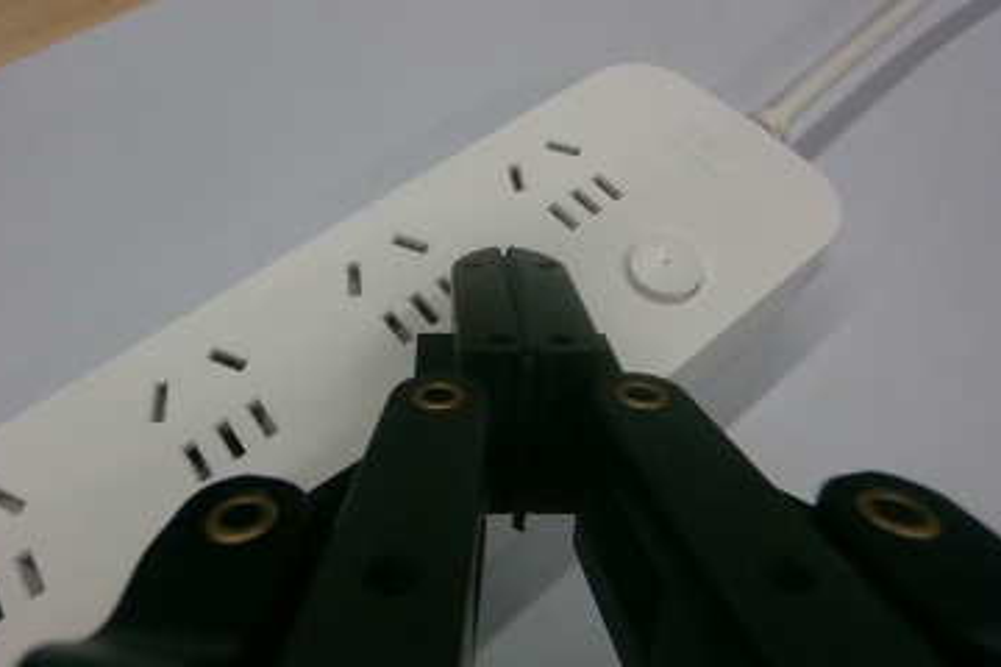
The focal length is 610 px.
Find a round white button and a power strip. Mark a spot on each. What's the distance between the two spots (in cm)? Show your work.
Round white button: pixel (663, 265), depth ≈ 11.9 cm
Power strip: pixel (632, 182), depth ≈ 13.2 cm
Offset in the image plane ≈ 2.0 cm
Depth offset = 13.2 − 11.9 = 1.3 cm
Total distance = √(offset in the image plane² + depth offset²) = √(2.0² + 1.3²) = 2.4 cm
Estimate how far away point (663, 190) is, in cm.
13.1
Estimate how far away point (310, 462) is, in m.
0.10
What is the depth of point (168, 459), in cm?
10.3
